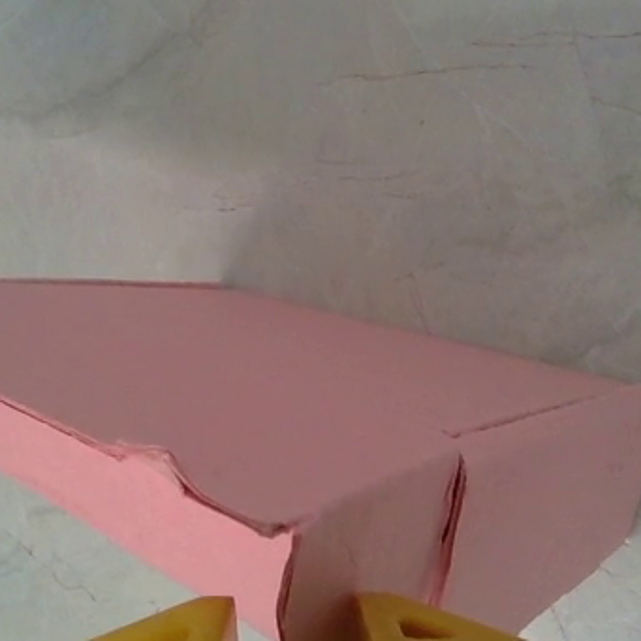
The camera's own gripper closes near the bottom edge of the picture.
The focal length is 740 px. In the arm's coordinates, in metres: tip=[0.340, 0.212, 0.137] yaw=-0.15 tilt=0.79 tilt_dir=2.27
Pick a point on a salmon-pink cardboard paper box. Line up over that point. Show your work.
Salmon-pink cardboard paper box: at (296, 457)
Where the gripper would land: (583, 501)
Error right in the image ≈ 0.000 m
Error up in the image ≈ 0.022 m
Image right, in the arm's axes = (cos(yaw), sin(yaw)) = (cos(-0.15), sin(-0.15)) = (0.989, -0.149)
Image up, in the arm's axes = (-sin(yaw), cos(yaw)) = (0.149, 0.989)
Move = error right · image right + error up · image up = 0.000 · (0.989, -0.149) + 0.022 · (0.149, 0.989) = (0.003, 0.022) m
Target = tip + move = (0.340, 0.212) + (0.003, 0.022) = (0.343, 0.234) m
Length of the move = √(0.003² + 0.022²) = 0.022 m
Lined up before the move (within 0.02 m)? 0.022 ≥ 0.02, so no
